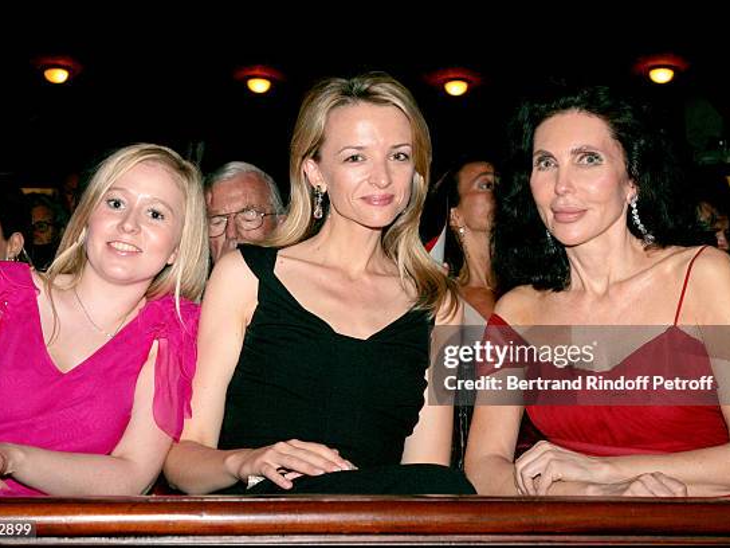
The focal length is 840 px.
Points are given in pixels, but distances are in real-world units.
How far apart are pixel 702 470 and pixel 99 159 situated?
182 cm

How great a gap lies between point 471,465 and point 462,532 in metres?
1.04

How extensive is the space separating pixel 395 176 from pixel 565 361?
69 cm

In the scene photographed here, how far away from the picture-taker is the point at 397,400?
88.8 inches

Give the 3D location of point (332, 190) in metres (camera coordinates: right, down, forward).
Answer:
(-0.09, -0.24, 2.38)

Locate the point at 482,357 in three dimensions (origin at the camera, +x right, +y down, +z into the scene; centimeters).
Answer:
(33, 24, 239)

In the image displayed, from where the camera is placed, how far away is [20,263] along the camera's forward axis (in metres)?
2.20

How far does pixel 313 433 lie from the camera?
2170 mm

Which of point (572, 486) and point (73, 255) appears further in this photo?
point (73, 255)

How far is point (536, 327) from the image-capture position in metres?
2.38

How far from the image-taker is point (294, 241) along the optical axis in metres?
2.48

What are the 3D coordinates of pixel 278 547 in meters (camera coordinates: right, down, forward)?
(-0.12, 0.39, 1.19)

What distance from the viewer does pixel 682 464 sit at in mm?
1960

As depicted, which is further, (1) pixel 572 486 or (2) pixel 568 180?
(2) pixel 568 180

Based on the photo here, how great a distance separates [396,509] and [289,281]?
1198 mm

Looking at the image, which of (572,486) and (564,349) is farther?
(564,349)

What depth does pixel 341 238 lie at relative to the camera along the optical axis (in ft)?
8.07

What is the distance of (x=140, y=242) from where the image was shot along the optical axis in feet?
7.00

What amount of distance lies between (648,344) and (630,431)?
9.2 inches

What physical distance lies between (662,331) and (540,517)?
1.16 m

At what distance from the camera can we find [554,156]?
2313 millimetres
